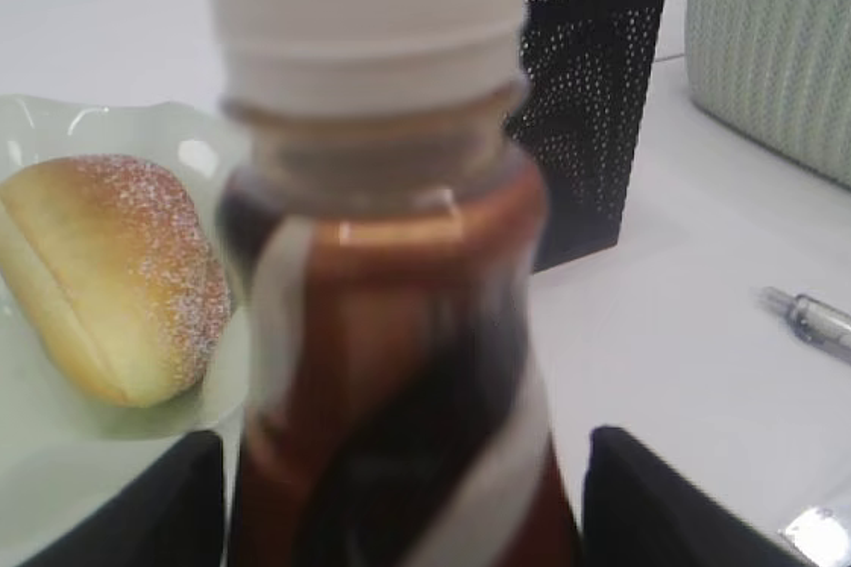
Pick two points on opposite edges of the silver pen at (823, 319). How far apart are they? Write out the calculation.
Physical size ≈ 1.4 cm
Endpoints: (811, 342), (830, 306)
Apparent size = √((830 − 811)² + (342 − 306)²) = 41 px
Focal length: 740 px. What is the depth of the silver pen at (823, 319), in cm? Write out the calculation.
Distance from the camera = focal length × physical size ÷ apparent size = 740 × 1.4 ÷ 41 = 25.3 cm
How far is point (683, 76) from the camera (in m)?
0.45
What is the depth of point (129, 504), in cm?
9.3
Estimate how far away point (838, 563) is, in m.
0.20
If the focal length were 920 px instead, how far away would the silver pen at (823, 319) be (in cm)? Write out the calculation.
Distance from the camera = focal length × physical size ÷ apparent size = 920 × 1.4 ÷ 41 = 31.4 cm
